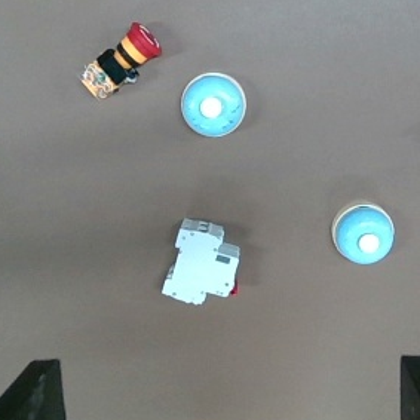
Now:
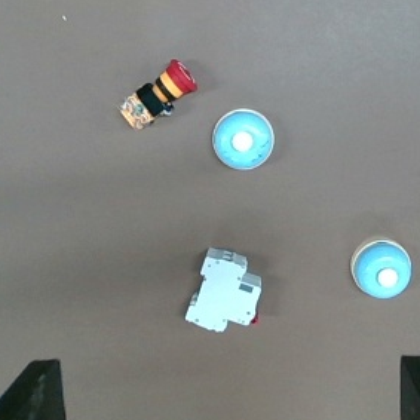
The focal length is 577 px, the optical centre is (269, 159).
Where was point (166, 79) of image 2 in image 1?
[128, 44]
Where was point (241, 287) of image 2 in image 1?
[218, 258]
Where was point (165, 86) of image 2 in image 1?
[127, 52]
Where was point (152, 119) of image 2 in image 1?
[115, 87]
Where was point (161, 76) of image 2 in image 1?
[122, 41]
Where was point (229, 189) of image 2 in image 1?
[201, 157]
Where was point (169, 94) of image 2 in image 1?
[132, 60]
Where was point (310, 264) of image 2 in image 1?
[290, 232]
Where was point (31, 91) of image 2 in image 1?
out of view
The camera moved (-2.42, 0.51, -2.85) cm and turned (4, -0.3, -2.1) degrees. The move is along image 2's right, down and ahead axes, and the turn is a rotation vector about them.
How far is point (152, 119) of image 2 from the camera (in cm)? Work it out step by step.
In image 1: (115, 87)
Lens distortion: small
Without the rotation = (115, 87) rotated by (-4, 0.3, 2.1) degrees = (121, 122)
Parallax in x = 121 − 152 = -31 px
Pixels from centre = 121 − 269 = -148 px
Depth = (focal length × move right − pixels from centre × move ahead) / parallax = (577 × (-2.42) − (-148) × (-2.85)) / (-31) = (-1396.34 − 421.8) / (-31) = -1818.14 / (-31) = 58.6 cm
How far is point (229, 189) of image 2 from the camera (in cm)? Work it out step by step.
In image 1: (201, 157)
Lens distortion: small
Without the rotation = (201, 157) rotated by (-4, 0.3, 2.1) degrees = (203, 195)
Parallax in x = 203 − 229 = -26 px
Pixels from centre = 203 − 269 = -66 px
Depth = (focal length × move right − pixels from centre × move ahead) / parallax = (577 × (-2.42) − (-66) × (-2.85)) / (-26) = (-1396.34 − 188.1) / (-26) = -1584.44 / (-26) = 60.9 cm
